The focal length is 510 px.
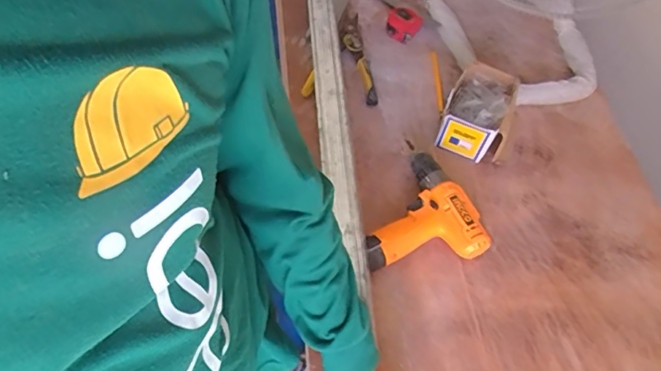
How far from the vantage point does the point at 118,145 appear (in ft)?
0.75

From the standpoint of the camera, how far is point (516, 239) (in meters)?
0.79

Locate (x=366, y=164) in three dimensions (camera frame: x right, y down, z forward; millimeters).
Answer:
(60, -34, 845)

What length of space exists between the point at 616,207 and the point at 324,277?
543 mm

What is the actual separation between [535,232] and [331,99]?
1.263 ft

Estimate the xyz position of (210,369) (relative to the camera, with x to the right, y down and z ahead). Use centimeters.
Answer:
(-7.8, 12.0, 33.5)

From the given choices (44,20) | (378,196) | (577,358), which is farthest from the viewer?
(378,196)

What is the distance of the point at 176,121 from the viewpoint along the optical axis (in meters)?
0.25

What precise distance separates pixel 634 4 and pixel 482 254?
0.47 metres

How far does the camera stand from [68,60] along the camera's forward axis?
0.20 m

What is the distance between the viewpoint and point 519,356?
0.69 m

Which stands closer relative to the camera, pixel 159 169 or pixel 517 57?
pixel 159 169

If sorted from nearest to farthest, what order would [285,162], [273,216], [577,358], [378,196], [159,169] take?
[159,169], [285,162], [273,216], [577,358], [378,196]

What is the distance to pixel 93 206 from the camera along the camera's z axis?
223mm

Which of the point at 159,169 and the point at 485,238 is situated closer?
the point at 159,169

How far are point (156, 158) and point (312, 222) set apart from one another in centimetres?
25.4

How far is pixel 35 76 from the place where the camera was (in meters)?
0.19

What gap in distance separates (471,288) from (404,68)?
0.44 m

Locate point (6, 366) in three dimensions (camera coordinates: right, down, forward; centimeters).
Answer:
(-13.9, 7.8, 22.1)

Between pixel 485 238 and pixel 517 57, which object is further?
pixel 517 57

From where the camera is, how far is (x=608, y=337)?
0.71 metres

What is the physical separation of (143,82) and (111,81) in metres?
0.01

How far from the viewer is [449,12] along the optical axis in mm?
1023
